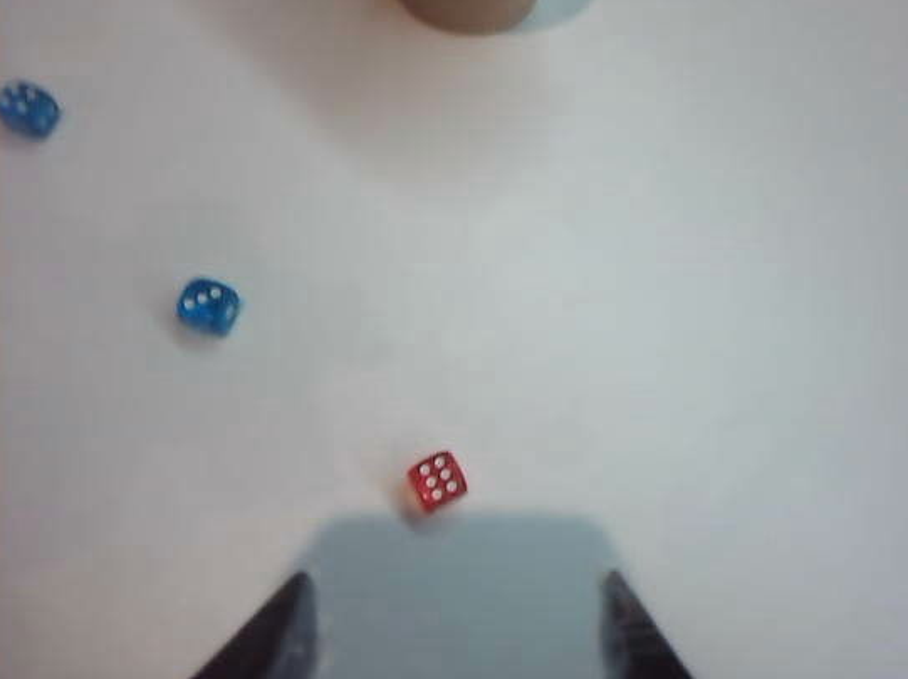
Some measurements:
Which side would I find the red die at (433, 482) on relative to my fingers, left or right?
Left.
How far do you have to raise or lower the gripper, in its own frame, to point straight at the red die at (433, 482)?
5.8 centimetres down.
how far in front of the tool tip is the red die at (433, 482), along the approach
6.9 centimetres.
